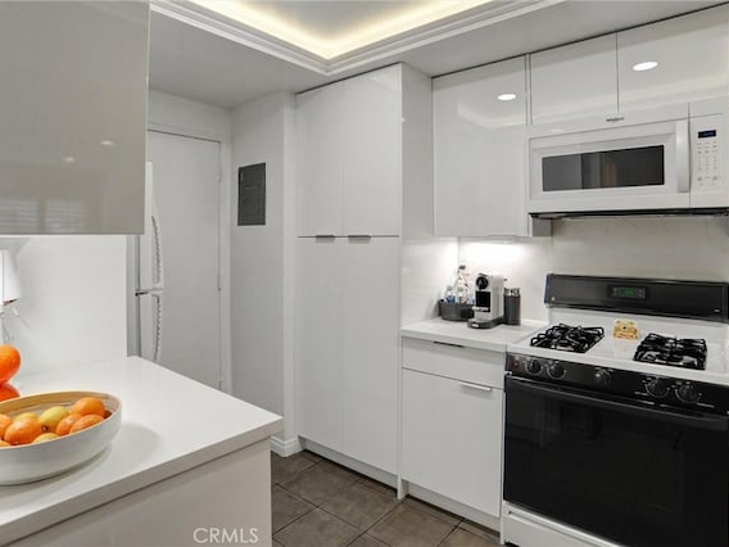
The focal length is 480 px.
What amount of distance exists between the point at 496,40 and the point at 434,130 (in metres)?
0.60

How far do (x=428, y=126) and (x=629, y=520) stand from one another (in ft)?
6.82

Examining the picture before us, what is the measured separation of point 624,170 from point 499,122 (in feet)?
2.24

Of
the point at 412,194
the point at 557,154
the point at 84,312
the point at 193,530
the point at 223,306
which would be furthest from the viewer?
the point at 223,306

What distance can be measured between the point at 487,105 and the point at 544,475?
1808mm

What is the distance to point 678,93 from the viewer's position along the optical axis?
2.03m

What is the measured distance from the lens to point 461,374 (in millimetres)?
2333

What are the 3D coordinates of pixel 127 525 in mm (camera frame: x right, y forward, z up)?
(-481, 948, -512)

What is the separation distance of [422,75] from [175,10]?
1308mm

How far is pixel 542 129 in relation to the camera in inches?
86.9

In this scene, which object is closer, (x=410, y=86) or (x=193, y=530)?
(x=193, y=530)

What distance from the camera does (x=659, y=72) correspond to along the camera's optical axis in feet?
6.79

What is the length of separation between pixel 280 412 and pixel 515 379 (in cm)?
162

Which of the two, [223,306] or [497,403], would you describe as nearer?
[497,403]

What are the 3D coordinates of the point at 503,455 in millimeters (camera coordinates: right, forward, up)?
(632, 2188, -827)

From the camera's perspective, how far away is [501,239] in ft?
8.97

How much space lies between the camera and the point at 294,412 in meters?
3.10

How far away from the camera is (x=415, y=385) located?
2513 mm

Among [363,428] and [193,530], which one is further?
[363,428]

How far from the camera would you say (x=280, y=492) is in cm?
262

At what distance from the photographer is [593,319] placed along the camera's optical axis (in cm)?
250

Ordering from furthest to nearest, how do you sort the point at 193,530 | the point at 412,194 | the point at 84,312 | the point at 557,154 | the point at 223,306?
the point at 223,306
the point at 412,194
the point at 557,154
the point at 84,312
the point at 193,530

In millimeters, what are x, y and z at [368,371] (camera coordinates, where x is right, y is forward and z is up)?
(24, 2712, -560)
